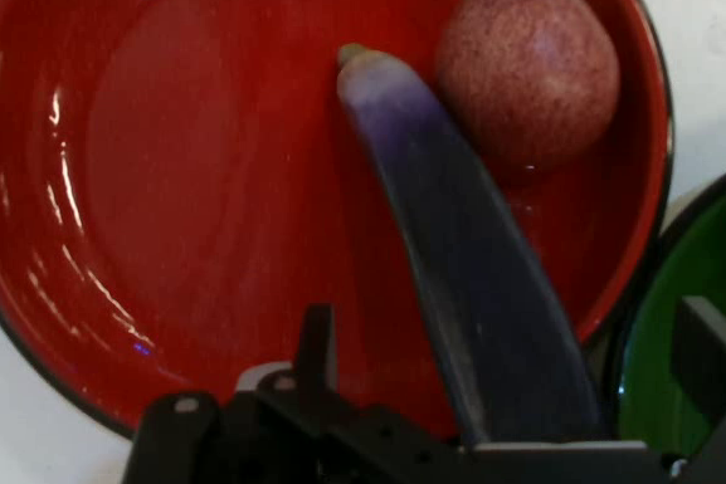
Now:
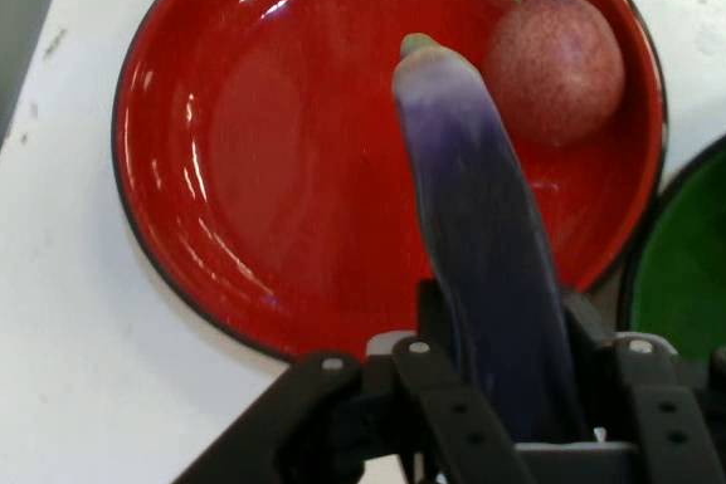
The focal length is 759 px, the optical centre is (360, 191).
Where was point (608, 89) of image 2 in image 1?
[605, 101]
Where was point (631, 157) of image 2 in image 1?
[627, 187]
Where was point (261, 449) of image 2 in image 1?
on the gripper
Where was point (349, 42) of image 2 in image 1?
[273, 19]
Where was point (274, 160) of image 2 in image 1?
[171, 172]
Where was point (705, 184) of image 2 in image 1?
[720, 225]
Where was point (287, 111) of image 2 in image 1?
[190, 107]
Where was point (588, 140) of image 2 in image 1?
[573, 161]
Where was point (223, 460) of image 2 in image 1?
on the gripper
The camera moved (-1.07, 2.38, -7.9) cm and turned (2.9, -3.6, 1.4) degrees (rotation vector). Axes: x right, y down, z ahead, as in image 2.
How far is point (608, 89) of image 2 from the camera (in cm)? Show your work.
Match in image 1: (605, 101)
Lens distortion: small
With the camera's turn undone = (605, 101) rotated by (-2.9, 3.6, -1.4) degrees = (656, 132)
Parallax in x = 656 - 608 = 48 px
Pixels from centre = 656 - 360 = 296 px
Depth = (focal length · move right - pixels from centre · move ahead) / parallax = (759 · (-1.07) - 296 · (-7.9)) / 48 = (-812.13 - (-2338.4)) / 48 = 1526.27 / 48 = 31.8 cm
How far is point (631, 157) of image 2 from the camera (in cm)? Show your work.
Match in image 1: (627, 187)
Lens distortion: small
With the camera's turn undone = (627, 187) rotated by (-2.9, 3.6, -1.4) degrees = (682, 219)
Parallax in y = 219 - 157 = 62 px
Pixels from centre = 219 - 191 = 28 px
Depth = (focal length · move down - pixels from centre · move ahead) / parallax = (759 · 2.38 - 28 · (-7.9)) / 62 = (1806.42 - (-221.2)) / 62 = 2027.62 / 62 = 32.7 cm
